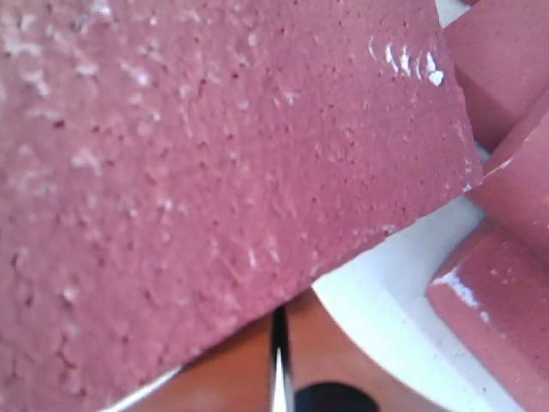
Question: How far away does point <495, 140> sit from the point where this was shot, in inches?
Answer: 12.1 in

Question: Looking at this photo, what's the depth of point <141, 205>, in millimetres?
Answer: 70 mm

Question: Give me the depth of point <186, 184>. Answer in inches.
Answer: 3.0 in

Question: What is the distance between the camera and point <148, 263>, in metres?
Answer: 0.070 m

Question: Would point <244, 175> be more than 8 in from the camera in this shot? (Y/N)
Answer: N

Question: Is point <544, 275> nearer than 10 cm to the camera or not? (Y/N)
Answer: N

